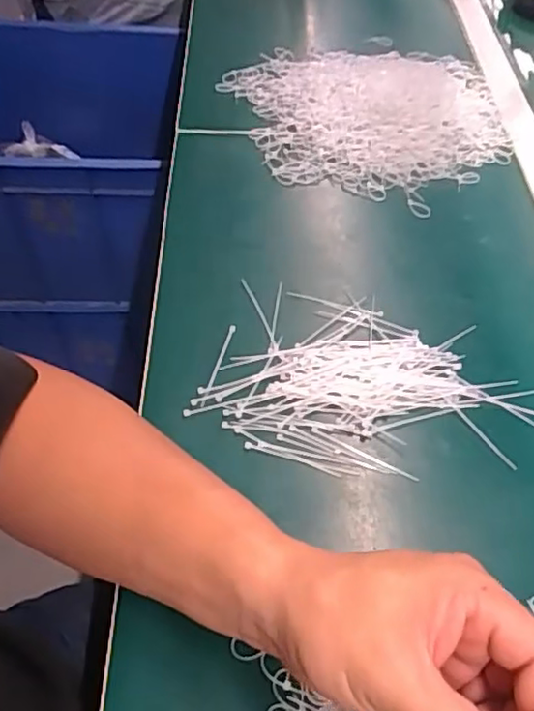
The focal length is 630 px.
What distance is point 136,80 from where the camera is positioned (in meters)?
1.22

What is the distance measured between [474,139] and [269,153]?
0.21 metres

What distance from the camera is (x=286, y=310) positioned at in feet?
1.66

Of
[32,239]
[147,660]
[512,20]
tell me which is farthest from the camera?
[32,239]

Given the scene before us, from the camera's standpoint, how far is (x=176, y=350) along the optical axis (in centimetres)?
46.5

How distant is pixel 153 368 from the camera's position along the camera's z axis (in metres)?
0.46

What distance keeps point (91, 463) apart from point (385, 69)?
58.4 centimetres

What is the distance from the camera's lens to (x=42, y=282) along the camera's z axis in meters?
1.08

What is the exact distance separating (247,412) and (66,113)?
102.7cm

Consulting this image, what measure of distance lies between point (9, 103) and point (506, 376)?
113.3 cm

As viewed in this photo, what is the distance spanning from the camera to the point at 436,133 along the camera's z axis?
654 mm

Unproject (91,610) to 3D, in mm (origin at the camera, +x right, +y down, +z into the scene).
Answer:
(-154, 228, 549)

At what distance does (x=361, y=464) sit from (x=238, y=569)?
160 millimetres

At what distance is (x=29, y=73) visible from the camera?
1210 millimetres

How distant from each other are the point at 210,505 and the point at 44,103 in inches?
45.30

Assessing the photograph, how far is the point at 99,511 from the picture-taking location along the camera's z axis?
31.6 centimetres

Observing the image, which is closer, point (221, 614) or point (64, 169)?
point (221, 614)

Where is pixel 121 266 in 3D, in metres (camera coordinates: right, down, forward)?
(-0.236, -0.141, 1.072)

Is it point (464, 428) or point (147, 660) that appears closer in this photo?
point (147, 660)

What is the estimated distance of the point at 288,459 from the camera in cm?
41.4

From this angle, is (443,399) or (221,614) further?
(443,399)

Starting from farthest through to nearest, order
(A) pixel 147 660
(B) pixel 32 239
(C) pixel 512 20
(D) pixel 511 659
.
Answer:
(B) pixel 32 239, (C) pixel 512 20, (A) pixel 147 660, (D) pixel 511 659

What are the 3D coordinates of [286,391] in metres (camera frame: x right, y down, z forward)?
(0.015, 0.027, 0.446)
